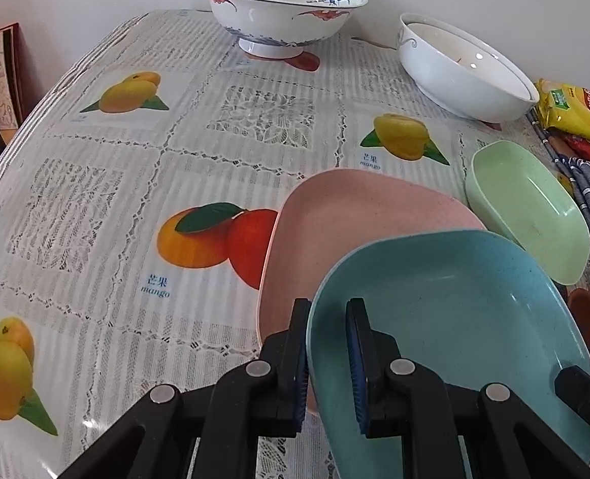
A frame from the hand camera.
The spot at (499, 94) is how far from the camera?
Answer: About 231 millimetres.
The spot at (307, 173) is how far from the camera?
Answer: About 212 millimetres.
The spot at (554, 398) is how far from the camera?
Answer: About 103 millimetres.
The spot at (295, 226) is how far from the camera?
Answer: About 168 millimetres.
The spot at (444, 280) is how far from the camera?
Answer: About 145 millimetres.
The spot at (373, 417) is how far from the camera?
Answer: About 66 millimetres.
